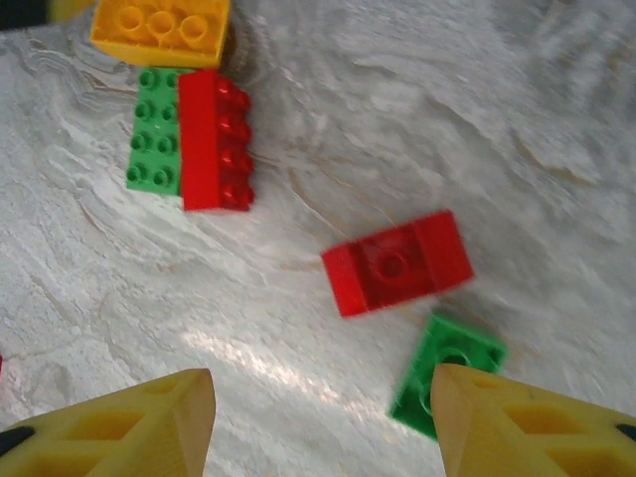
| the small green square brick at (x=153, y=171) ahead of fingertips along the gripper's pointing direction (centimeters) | 11.8 |
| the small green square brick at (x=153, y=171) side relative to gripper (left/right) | left |
